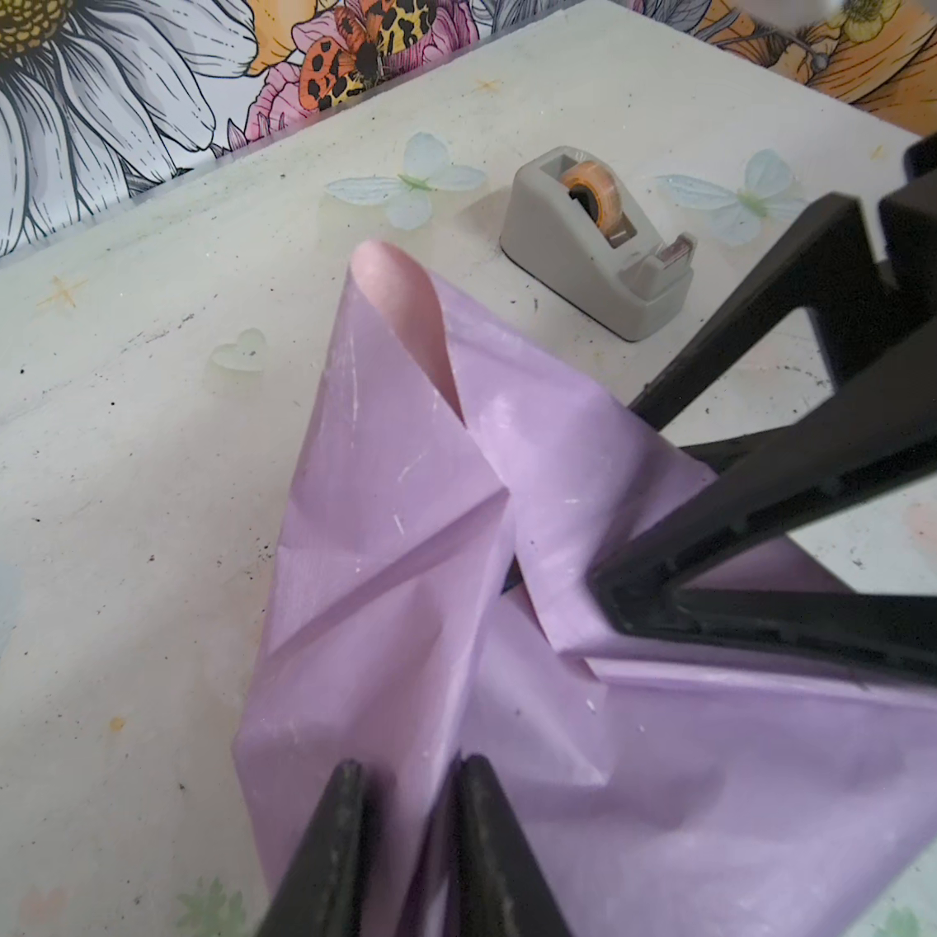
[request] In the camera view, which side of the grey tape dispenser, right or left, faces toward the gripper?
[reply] Left.
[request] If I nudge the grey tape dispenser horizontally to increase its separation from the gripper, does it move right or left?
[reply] Right.
